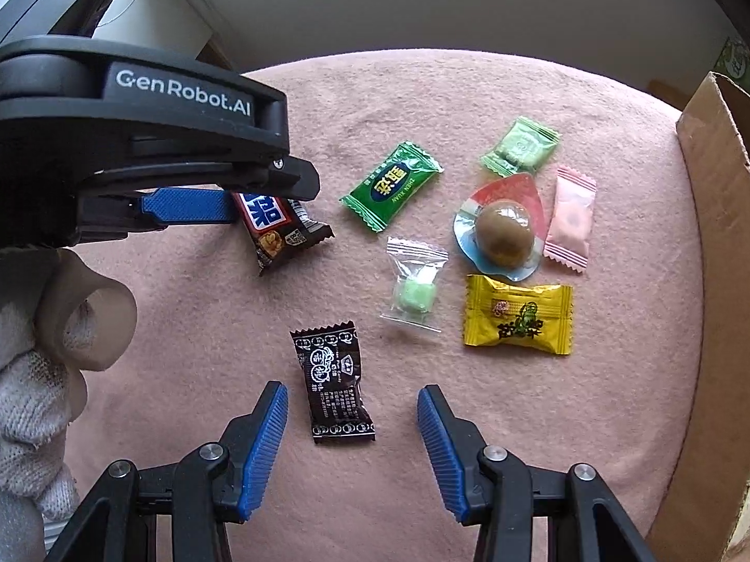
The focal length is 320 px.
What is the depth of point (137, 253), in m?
0.19
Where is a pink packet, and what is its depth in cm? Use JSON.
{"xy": [571, 218], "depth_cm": 10.9}
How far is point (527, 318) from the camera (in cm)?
10.7
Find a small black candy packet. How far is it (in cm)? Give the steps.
Position in the image: (335, 389)
Endpoints: (322, 327), (343, 439)
Apparent size = √((343 − 322)² + (439 − 327)²) = 114 px
Physical size ≈ 4.7 cm
Distance = focal length × physical size ÷ apparent size = 320 × 4.7 ÷ 114 = 13.2 cm
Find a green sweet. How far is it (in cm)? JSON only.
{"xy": [416, 291], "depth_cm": 12.3}
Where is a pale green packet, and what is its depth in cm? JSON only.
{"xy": [518, 147], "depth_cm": 12.0}
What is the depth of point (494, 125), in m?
0.13
